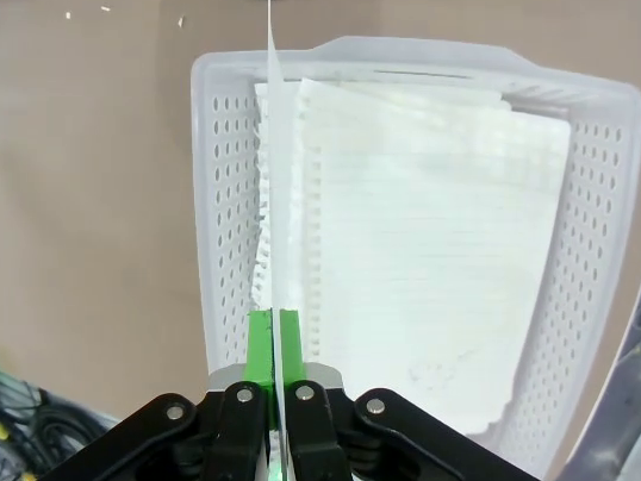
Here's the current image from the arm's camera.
**Question:** Is point (99, 169) nearer than 43 centimeters to the camera or not?
a) No b) Yes
**Answer:** b

**Question:** What is the distance between the camera and the white basket located at (218, 182)?
a) 7.2 centimeters b) 10.4 centimeters c) 15.1 centimeters d) 21.9 centimeters
**Answer:** d

**Question:** Estimate the distance that separates point (633, 16) and the white basket located at (218, 182).
a) 49.2 centimeters b) 27.6 centimeters
**Answer:** b

**Question:** Compute the depth of point (501, 411) in camera coordinates.
a) 106.5 centimeters b) 28.6 centimeters c) 55.2 centimeters
**Answer:** b

